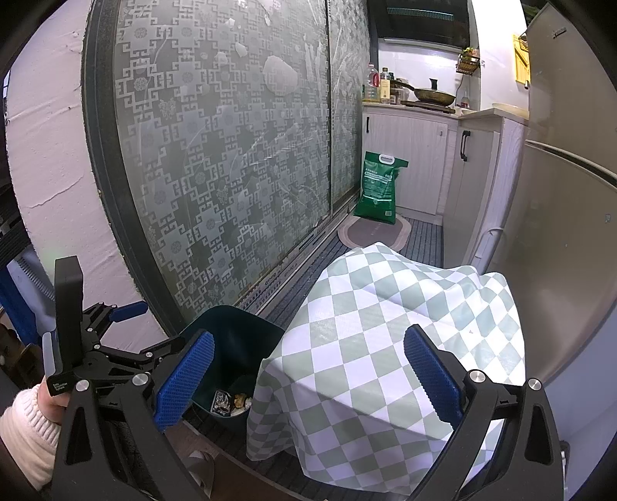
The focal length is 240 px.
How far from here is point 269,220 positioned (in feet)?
2.477

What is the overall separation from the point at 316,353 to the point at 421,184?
4.665 ft

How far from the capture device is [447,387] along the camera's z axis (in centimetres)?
6.6

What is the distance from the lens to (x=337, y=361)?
21.1cm

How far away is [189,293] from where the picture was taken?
0.523 metres

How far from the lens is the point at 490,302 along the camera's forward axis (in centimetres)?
24.0

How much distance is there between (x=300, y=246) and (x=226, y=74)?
0.716 m

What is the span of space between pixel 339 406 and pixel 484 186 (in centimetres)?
62.1

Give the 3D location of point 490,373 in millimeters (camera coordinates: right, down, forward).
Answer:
(196, 121, 174)

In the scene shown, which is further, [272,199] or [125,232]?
[272,199]

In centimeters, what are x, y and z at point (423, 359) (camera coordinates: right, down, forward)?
(5.1, 4.3, 8.9)

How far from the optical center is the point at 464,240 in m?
0.652

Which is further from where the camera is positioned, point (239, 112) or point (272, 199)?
point (272, 199)

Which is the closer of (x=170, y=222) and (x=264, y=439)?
(x=264, y=439)

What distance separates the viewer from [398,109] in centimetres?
111.7

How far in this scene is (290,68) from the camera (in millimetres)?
587

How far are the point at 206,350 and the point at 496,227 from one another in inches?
26.78

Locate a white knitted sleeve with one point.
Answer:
[23, 435]
